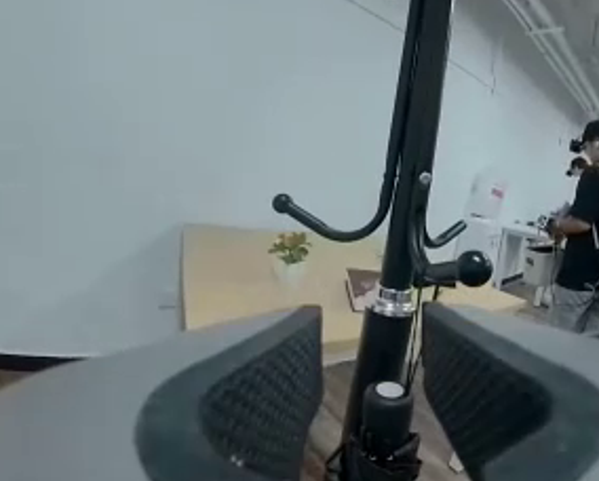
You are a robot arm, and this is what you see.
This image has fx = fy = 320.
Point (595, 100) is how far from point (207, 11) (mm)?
Roughly 4924 millimetres.
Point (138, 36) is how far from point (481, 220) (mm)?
Roughly 2646 millimetres.
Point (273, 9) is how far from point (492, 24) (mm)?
Roughly 2318 millimetres.
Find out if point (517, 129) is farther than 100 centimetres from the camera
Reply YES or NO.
YES
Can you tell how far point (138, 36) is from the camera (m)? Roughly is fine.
It's roughly 1.10 metres from the lens.
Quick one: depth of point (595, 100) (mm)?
It's about 2932 millimetres away.
